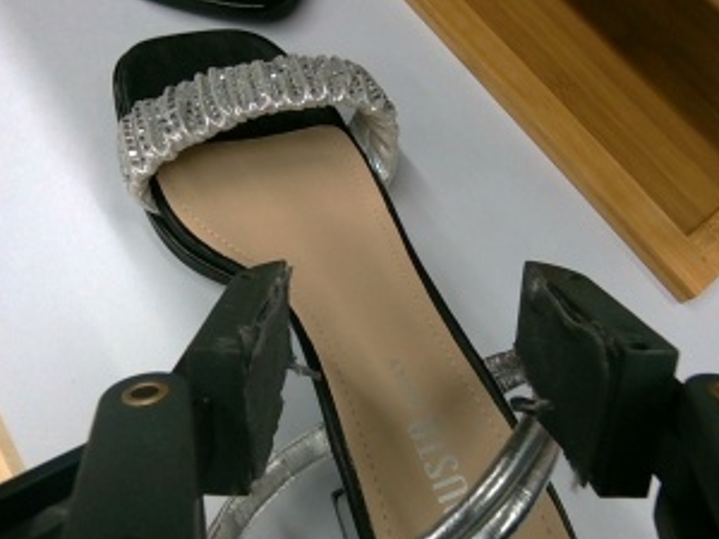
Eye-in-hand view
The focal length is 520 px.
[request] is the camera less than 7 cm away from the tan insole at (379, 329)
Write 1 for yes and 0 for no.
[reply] 0
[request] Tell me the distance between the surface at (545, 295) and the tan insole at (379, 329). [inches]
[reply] Straight line: 3.0 in.
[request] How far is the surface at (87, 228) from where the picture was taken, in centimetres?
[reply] Depth: 19.4 cm.
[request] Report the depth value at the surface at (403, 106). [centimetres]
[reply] Roughly 24.3 cm from the viewpoint.
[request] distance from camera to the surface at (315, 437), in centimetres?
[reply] 14.2 cm.
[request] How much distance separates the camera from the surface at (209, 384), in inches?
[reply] It's roughly 2.8 in from the lens.
